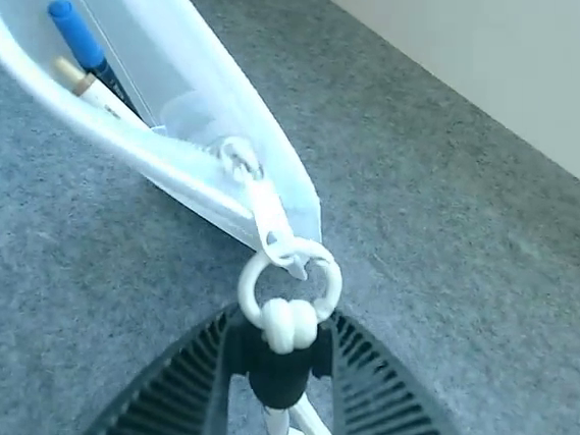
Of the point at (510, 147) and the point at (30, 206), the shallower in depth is the point at (30, 206).
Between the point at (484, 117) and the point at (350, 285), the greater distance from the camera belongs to the point at (484, 117).
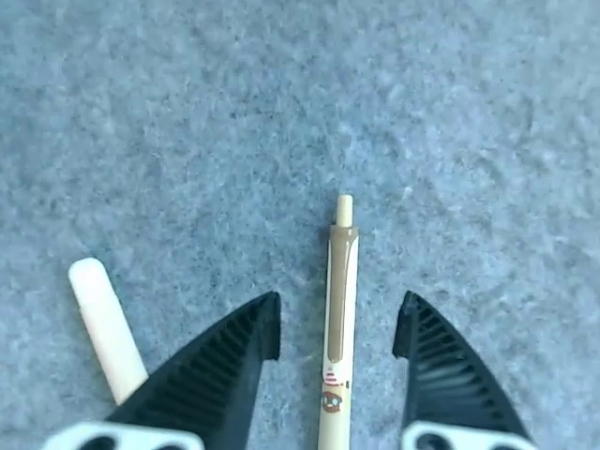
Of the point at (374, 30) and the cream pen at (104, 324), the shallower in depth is the cream pen at (104, 324).
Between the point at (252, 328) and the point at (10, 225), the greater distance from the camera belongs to the point at (10, 225).
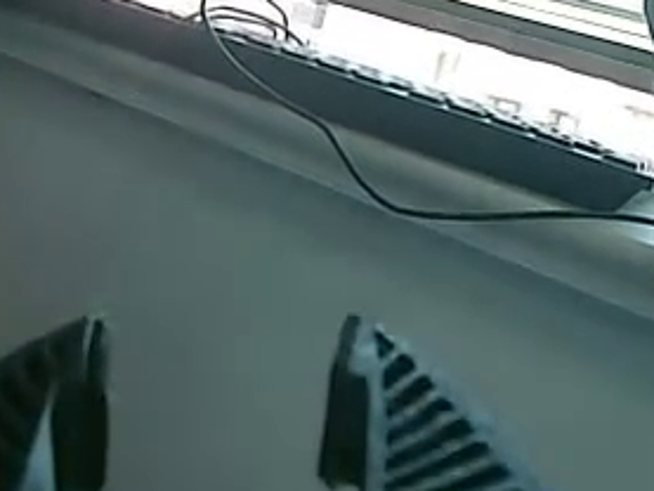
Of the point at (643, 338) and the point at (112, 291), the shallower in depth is the point at (643, 338).
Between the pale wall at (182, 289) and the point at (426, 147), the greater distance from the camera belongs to the pale wall at (182, 289).
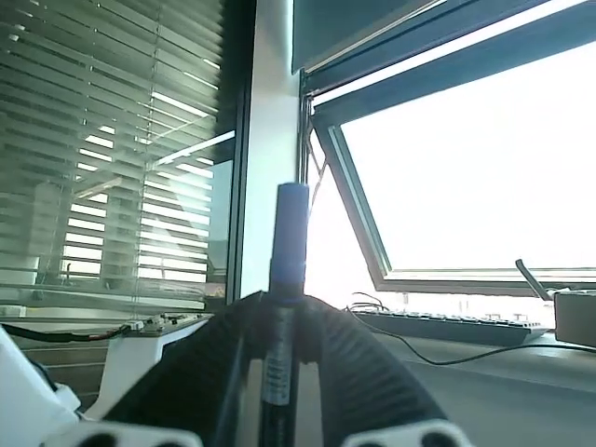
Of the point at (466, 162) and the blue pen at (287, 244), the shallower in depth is the blue pen at (287, 244).
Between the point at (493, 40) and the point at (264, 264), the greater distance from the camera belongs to the point at (264, 264).
